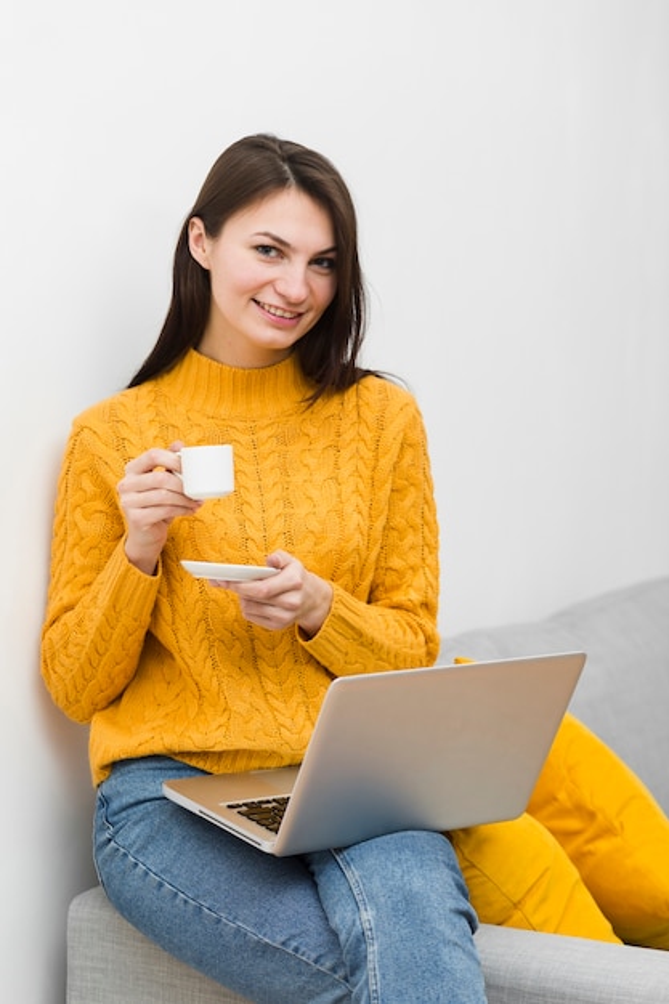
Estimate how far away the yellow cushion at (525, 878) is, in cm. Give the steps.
Opposite edges: (452, 835), (619, 942)
True span ≈ 23.1 cm
Span in pixels = √((619 − 452)² + (942 − 835)²) = 198 px
Focal length ≈ 2630 px
Depth = focal length × true span / span in pixels = 2630 × 23.1 / 198 = 306.8 cm
